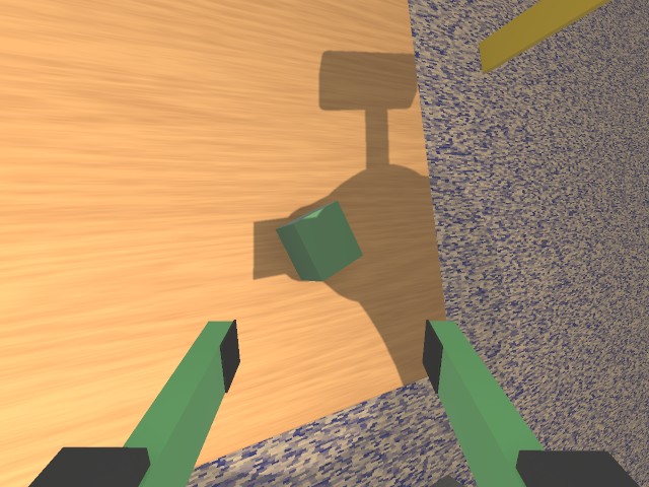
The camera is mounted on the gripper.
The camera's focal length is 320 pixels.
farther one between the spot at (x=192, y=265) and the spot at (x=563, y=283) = The spot at (x=563, y=283)
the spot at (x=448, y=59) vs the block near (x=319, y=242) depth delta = 1491 mm
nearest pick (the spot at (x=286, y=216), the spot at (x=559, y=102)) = The spot at (x=286, y=216)
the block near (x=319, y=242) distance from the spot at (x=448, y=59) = 1921 mm
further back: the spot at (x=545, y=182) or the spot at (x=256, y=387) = The spot at (x=545, y=182)
